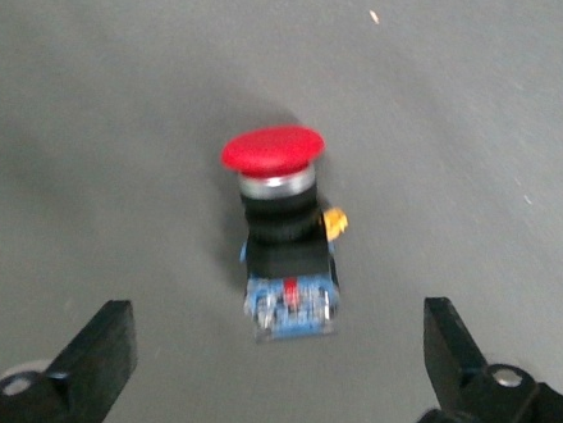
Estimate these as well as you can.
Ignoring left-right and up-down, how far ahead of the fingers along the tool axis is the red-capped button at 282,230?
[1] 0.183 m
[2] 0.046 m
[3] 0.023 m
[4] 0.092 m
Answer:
[3] 0.023 m
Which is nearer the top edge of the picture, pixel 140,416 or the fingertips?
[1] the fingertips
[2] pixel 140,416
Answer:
[1] the fingertips
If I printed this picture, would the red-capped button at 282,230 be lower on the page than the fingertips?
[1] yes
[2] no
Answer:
[2] no
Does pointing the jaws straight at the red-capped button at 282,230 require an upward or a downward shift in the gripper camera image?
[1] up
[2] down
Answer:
[1] up
